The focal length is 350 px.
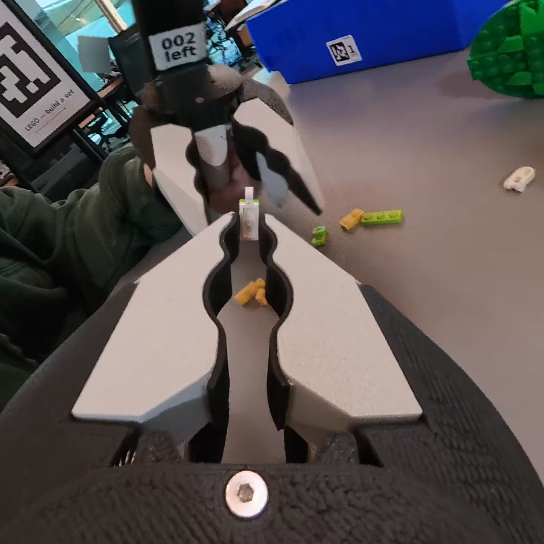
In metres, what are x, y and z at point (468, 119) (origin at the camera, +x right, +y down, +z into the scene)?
(0.135, -0.109, 0.249)

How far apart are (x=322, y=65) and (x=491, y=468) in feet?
1.577

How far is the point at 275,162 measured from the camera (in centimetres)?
20.4

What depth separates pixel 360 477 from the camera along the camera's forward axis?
0.055m

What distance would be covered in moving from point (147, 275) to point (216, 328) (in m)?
0.029

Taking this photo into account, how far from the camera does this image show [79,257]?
1.189ft

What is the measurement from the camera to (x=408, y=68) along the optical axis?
1.147ft

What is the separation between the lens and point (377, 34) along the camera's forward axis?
1.155 feet

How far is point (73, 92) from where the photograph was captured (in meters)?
0.829

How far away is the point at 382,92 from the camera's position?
1.124ft

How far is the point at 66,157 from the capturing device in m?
1.944

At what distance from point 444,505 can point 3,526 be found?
0.062 metres

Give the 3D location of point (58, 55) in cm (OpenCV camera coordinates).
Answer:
(-51.2, -52.3, 78.0)

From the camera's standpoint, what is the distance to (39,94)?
0.809 m

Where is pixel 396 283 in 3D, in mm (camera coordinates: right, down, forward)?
(63, 4, 189)

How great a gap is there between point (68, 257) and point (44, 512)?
37.2 cm
